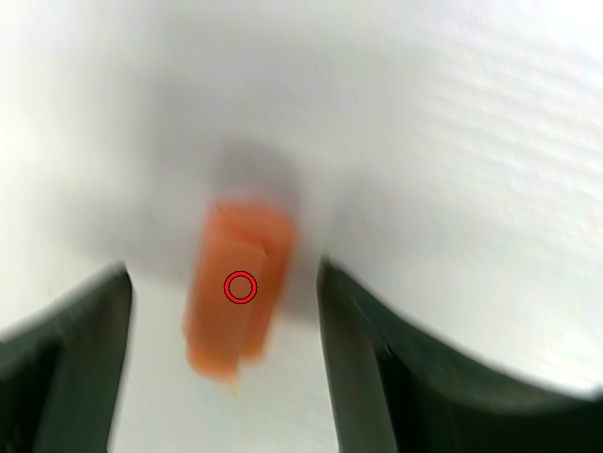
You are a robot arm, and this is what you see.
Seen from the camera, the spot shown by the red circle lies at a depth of 140mm.
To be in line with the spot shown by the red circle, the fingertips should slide 4mm to the right.
